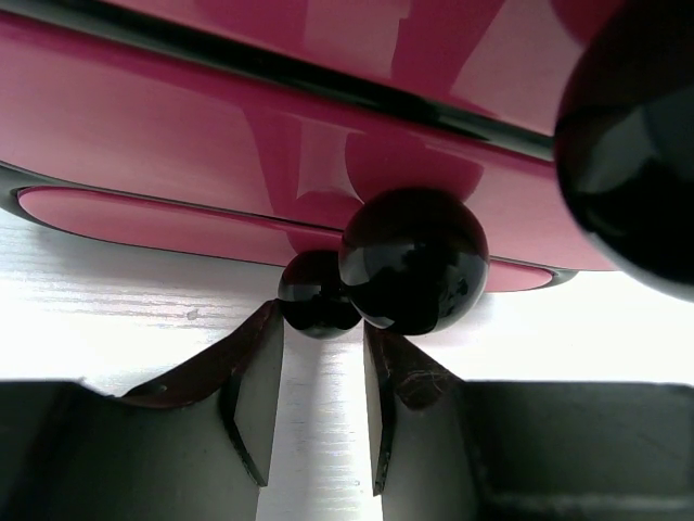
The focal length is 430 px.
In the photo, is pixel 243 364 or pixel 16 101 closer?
pixel 16 101

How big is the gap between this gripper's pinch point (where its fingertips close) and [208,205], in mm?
62

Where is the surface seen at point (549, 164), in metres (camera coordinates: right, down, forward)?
(0.036, -0.017, 0.072)

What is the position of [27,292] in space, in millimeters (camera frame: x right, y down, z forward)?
(-107, 10, 144)

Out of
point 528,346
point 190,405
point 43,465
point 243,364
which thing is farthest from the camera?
point 528,346

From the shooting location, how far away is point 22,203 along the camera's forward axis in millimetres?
111

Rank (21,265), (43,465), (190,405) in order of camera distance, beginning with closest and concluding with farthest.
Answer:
1. (43,465)
2. (190,405)
3. (21,265)

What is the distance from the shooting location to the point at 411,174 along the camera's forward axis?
7.8cm

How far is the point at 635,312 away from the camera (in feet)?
0.801

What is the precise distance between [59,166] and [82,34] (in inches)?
1.65

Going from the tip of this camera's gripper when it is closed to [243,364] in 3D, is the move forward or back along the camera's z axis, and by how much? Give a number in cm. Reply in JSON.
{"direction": "back", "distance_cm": 5.7}

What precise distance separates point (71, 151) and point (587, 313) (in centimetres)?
24.5

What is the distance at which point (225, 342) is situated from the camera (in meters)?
0.104

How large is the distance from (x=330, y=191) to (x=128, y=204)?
0.054 m

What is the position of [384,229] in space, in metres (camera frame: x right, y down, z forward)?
(0.009, -0.007, 0.080)

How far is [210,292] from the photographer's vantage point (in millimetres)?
165

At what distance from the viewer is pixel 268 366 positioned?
0.125 m

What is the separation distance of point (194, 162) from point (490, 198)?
58 mm

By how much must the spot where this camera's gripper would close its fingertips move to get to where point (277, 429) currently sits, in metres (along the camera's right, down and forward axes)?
(-0.019, 0.047, 0.014)

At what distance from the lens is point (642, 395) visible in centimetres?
3.3

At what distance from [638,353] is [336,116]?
0.255 metres

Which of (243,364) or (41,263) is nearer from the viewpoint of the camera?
(243,364)

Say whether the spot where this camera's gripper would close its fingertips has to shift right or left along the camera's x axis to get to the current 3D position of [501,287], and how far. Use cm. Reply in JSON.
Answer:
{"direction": "right", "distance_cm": 7.0}

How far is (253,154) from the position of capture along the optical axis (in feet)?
0.247

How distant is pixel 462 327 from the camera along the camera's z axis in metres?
0.202

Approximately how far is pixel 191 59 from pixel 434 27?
0.031 metres

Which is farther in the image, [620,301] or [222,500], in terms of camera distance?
[620,301]
